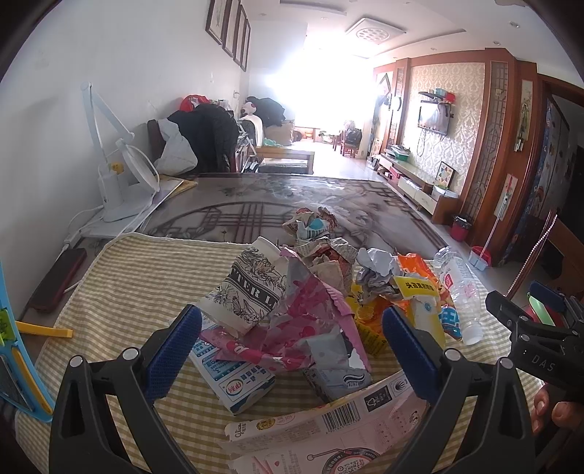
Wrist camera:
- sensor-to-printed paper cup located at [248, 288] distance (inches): 6.1
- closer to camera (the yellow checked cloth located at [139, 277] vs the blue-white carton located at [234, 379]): blue-white carton
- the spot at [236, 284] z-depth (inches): 6.1
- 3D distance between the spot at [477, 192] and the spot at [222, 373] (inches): 111.7
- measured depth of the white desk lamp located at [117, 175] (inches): 16.1
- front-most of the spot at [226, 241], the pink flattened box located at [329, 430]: pink flattened box located at [329, 430]
